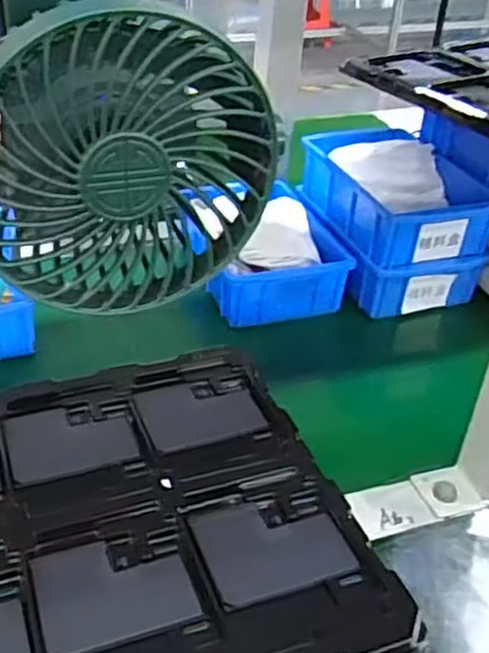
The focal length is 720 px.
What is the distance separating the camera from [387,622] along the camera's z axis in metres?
0.435

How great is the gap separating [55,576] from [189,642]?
3.52 inches

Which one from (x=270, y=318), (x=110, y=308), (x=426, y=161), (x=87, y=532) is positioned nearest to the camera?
(x=110, y=308)

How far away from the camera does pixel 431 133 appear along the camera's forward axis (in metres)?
0.840

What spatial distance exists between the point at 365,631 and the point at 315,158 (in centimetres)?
53.8

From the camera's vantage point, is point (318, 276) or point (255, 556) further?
point (318, 276)

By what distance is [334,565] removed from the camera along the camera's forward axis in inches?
18.40

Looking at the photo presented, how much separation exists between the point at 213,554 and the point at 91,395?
0.558 feet

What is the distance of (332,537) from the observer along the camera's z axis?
1.596ft

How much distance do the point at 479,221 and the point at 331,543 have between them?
405 millimetres

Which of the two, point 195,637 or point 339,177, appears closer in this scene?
point 195,637

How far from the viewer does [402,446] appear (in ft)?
2.662

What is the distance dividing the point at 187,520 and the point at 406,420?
387mm

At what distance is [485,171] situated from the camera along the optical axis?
30.41 inches

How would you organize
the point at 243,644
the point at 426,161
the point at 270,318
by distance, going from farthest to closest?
1. the point at 426,161
2. the point at 270,318
3. the point at 243,644

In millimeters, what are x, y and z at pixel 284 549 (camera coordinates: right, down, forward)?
(24, 142, 476)

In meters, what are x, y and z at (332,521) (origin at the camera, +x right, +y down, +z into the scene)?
(0.057, 0.129, 0.497)

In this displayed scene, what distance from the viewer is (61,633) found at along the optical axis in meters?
0.410

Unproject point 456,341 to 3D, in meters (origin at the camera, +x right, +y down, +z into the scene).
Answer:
(0.236, 0.015, 0.839)

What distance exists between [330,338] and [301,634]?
1.378 ft

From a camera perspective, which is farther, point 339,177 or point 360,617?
point 339,177

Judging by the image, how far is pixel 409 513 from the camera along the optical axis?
1.843ft

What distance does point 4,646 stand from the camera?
0.401m
